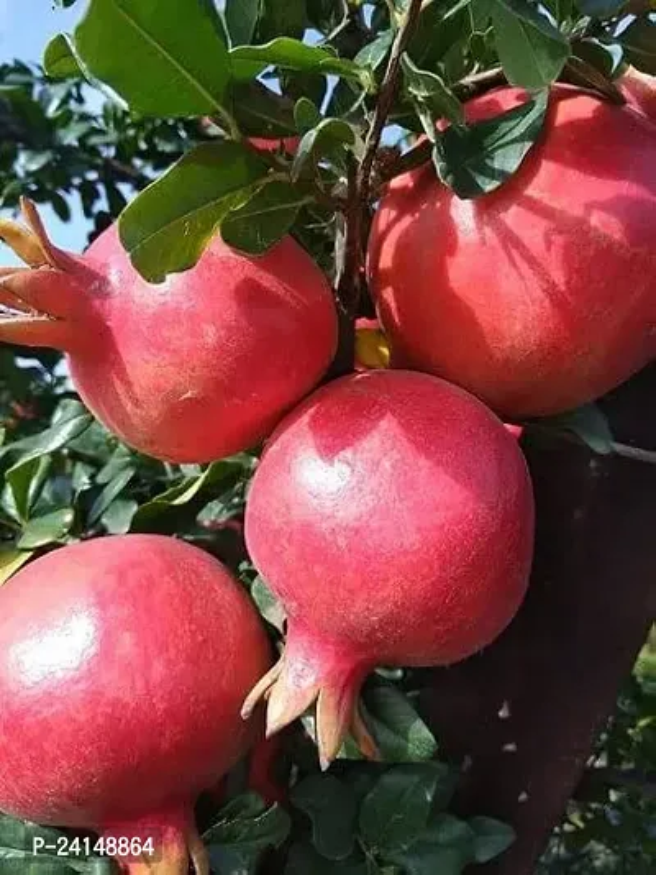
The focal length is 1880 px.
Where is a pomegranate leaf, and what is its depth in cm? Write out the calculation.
Position in the image: (187, 207)
Edges: (133, 261), (248, 150)
Size in the image = √((248 - 133)² + (261 - 150)²) = 160 px
Physical size ≈ 4.5 cm
Depth = focal length × physical size / size in the image = 1880 × 4.5 / 160 = 52.9 cm
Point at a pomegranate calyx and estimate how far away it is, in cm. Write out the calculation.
Position in the image: (318, 687)
Edges: (282, 655), (374, 759)
Size in the image = √((374 - 282)² + (759 - 655)²) = 139 px
Physical size ≈ 4.0 cm
Depth = focal length × physical size / size in the image = 1880 × 4.0 / 139 = 54.1 cm
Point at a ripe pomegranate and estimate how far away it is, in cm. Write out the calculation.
Position in the image: (384, 539)
Edges: (322, 762), (443, 381)
Size in the image = √((443 - 322)² + (762 - 381)²) = 400 px
Physical size ≈ 11.2 cm
Depth = focal length × physical size / size in the image = 1880 × 11.2 / 400 = 52.6 cm
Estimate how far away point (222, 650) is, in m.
0.564
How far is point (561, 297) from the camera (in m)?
0.534
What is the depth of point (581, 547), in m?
0.648
